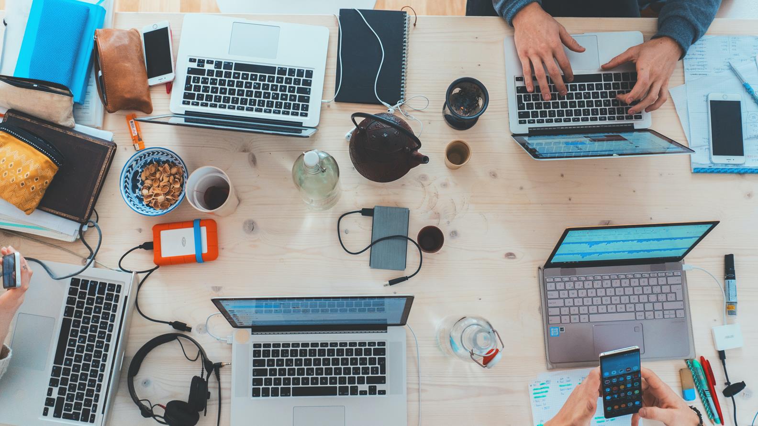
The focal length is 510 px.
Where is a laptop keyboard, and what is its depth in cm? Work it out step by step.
Position in the image: (615, 297)
Endpoints: (548, 300), (683, 294)
Size in the image = √((683 - 548)² + (300 - 294)²) = 135 px
True size ≈ 26.3 cm
Depth = focal length × true size / size in the image = 510 × 26.3 / 135 = 99.4 cm
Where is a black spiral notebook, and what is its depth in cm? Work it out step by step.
Position in the image: (371, 56)
Endpoints: (368, 103), (377, 10)
Size in the image = √((377 - 368)² + (103 - 10)²) = 93 px
True size ≈ 19.3 cm
Depth = focal length × true size / size in the image = 510 × 19.3 / 93 = 105.8 cm
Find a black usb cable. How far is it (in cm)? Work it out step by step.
Position in the image: (141, 281)
Endpoints: (129, 248), (179, 331)
Size in the image = √((179 - 129)² + (331 - 248)²) = 97 px
True size ≈ 18.3 cm
Depth = focal length × true size / size in the image = 510 × 18.3 / 97 = 96.2 cm
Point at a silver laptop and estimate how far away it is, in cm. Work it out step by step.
Position in the image: (583, 107)
Endpoints: (508, 93), (692, 151)
Size in the image = √((692 - 508)² + (151 - 93)²) = 193 px
True size ≈ 38.9 cm
Depth = focal length × true size / size in the image = 510 × 38.9 / 193 = 102.8 cm
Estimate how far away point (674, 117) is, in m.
1.050
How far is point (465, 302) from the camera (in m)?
0.992
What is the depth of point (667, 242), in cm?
93.6
